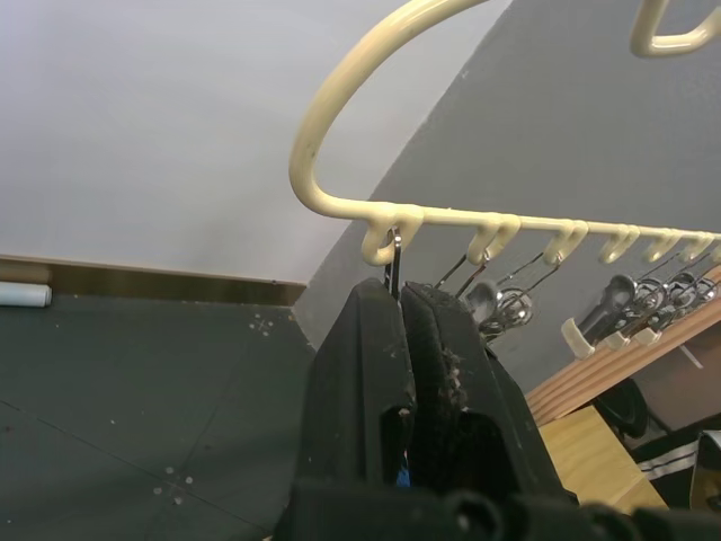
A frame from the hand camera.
Let me know the depth of the spot at pixel (28, 280). Give it in cm. Digits only. 84.0
What depth would a depth sensor at the camera report for the spot at pixel (105, 253) in cm? Digits only. 83.2
Is the spot at pixel (586, 133) farther from the camera than the spot at pixel (44, 42)? Yes.
Range to the spot at pixel (474, 82) in cm? Digits only. 84.6
What's the camera's distance to the spot at pixel (493, 20) in cm? Digits only. 83.8
